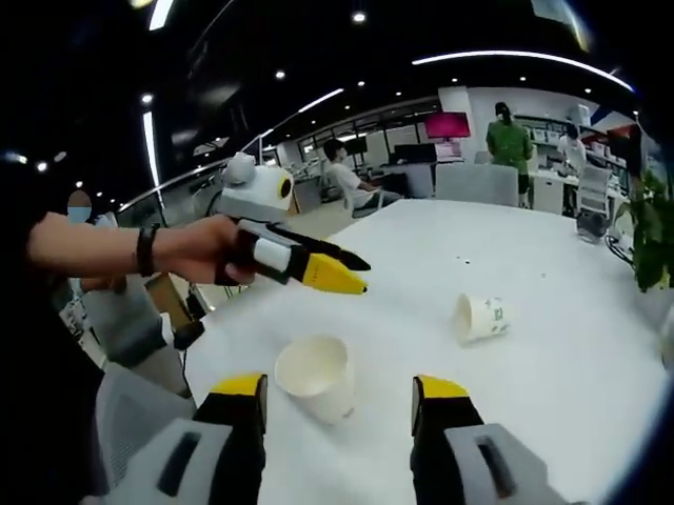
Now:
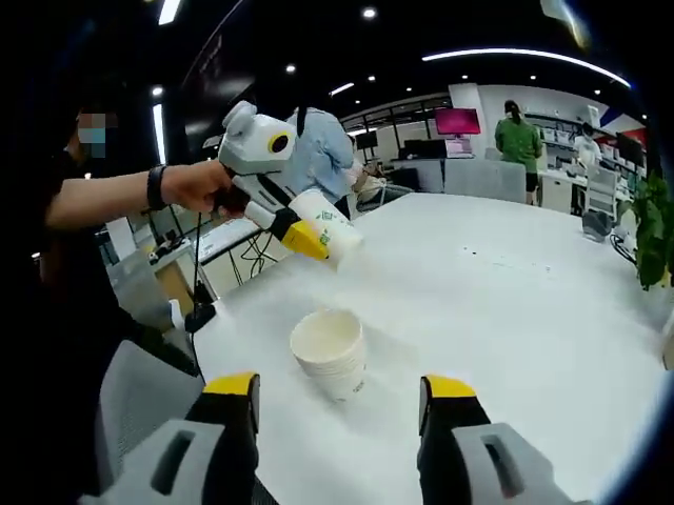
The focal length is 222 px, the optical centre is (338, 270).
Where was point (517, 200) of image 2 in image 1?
[509, 204]
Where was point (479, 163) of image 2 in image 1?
[470, 167]
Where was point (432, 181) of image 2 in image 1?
[421, 186]
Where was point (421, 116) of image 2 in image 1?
[411, 120]
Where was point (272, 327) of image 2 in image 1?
[261, 345]
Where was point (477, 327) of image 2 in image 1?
[472, 342]
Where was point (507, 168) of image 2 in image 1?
[499, 172]
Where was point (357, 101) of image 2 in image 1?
[347, 106]
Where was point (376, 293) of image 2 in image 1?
[367, 307]
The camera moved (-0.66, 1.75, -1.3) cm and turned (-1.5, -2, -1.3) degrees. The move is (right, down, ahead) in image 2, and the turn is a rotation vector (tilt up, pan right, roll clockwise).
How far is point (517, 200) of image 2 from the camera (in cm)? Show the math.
Same point in image 1: (509, 204)
Lens distortion: too large to triangulate
Depth ≈ 73.1 cm
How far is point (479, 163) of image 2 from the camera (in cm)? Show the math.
Same point in image 1: (470, 167)
Lens distortion: too large to triangulate
Depth ≈ 81.8 cm
